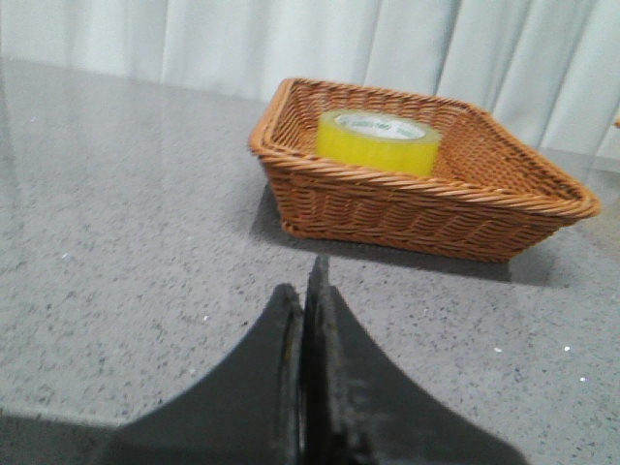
The real-world distance between the brown wicker basket at (417, 207) and point (392, 88) is approximately 48.2 cm.
The camera sees point (330, 46) at a depth of 72.9 cm.
The Euclidean distance from the tape at (378, 142) to point (375, 246) measures 8.7 cm.
